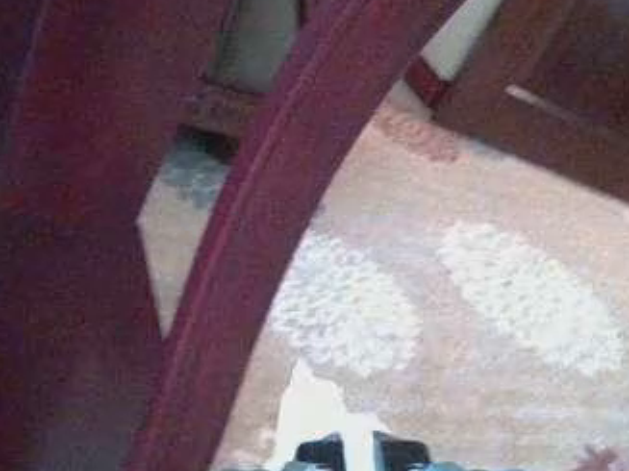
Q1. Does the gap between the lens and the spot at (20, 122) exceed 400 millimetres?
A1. Yes

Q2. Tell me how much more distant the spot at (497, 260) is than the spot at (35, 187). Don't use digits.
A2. Seven hundred fourteen millimetres

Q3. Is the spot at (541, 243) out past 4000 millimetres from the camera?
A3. No

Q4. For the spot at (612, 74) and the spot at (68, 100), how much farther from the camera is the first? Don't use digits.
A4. One thousand two hundred thirty-five millimetres

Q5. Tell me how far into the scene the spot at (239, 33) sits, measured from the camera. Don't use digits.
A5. One thousand one hundred ninety-four millimetres

